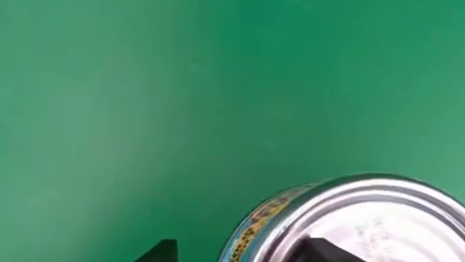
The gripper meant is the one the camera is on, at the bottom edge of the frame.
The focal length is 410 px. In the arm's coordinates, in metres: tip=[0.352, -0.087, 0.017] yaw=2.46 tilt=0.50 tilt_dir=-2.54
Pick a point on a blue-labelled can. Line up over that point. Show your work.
Blue-labelled can: pixel (426, 248)
Going straight down, the gripper lands at: (231, 257)
Error right in the picture ~ 0.051 m
Error up in the picture ~ 0.002 m
Picture right, in the arm's axes = (cos(yaw), sin(yaw)) = (cos(2.46), sin(2.46)) = (-0.777, 0.630)
Picture up, in the arm's axes = (-sin(yaw), cos(yaw)) = (-0.630, -0.777)
Move = error right * picture right + error up * picture up = 0.051 * (-0.777, 0.630) + 0.002 * (-0.630, -0.777) = (-0.041, 0.031) m
Goal = tip + move = (0.352, -0.087) + (-0.041, 0.031) = (0.311, -0.056) m
Length of the move = sqrt((-0.041)**2 + 0.031**2) = 0.051 m
Already lined up (within 0.02 m)? 0.051 >= 0.02, so no
